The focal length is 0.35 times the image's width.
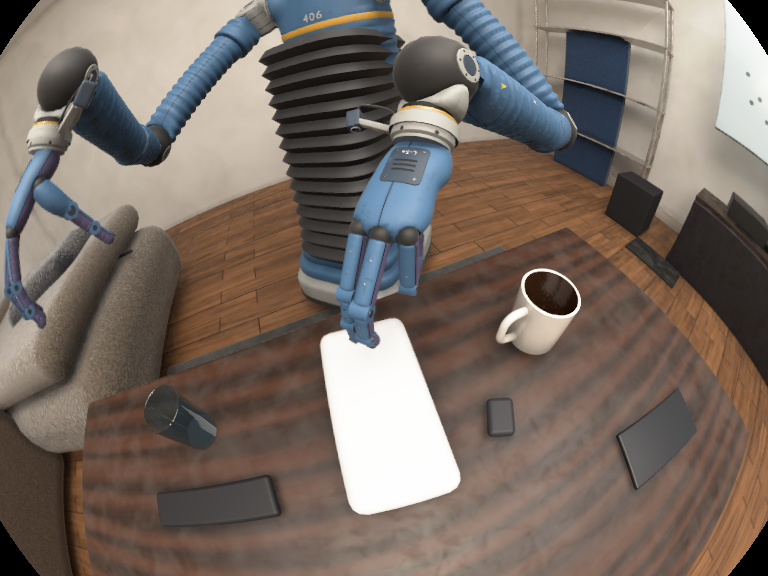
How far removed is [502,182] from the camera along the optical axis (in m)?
1.731

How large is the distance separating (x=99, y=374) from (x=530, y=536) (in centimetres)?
99.7

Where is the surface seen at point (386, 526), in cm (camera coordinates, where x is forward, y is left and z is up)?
(20.7, -0.3, -25.2)

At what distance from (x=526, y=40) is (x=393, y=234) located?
335.0 centimetres

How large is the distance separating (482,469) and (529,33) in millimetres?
3472

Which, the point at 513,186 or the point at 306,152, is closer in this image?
the point at 306,152

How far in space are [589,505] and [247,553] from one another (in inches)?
15.80

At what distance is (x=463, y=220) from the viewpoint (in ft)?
4.567

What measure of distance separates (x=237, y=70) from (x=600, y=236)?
2693 mm

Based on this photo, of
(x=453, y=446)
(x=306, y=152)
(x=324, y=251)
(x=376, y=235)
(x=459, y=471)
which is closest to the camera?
(x=376, y=235)

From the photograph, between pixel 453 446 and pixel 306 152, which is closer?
pixel 453 446

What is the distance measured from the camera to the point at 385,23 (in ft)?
1.524

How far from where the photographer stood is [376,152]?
0.626m

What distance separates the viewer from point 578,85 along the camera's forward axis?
1.424 metres

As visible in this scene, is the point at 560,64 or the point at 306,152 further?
the point at 560,64

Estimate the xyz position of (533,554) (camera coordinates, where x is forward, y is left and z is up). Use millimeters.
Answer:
(155, -160, -286)

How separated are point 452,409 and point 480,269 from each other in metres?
0.262

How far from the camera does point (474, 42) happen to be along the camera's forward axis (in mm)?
395

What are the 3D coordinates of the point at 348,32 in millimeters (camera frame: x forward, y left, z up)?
(389, 75, 542)

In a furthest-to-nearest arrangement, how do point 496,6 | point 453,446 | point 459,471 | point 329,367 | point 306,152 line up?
point 496,6 > point 306,152 > point 329,367 > point 453,446 > point 459,471

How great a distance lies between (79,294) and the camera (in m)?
0.458

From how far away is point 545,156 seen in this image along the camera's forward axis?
7.242 feet

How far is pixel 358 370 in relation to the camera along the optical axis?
31.2 cm
